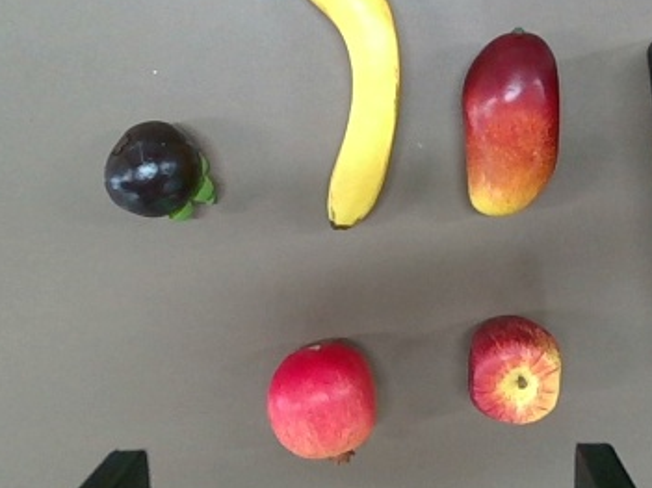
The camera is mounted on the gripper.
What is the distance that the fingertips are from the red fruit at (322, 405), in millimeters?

327 millimeters.

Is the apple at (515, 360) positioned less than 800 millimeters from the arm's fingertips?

Yep.

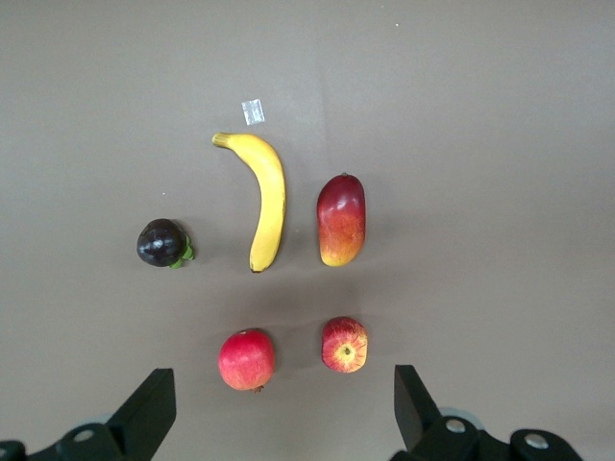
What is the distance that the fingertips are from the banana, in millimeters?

347 millimeters.

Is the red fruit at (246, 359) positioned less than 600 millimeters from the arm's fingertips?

Yep.

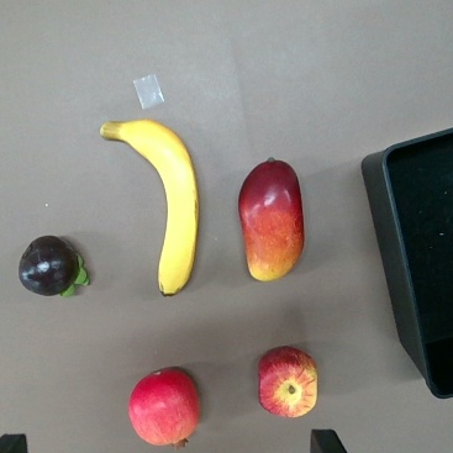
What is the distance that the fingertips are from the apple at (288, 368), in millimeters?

341 millimeters.

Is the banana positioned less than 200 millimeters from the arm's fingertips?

Nope.

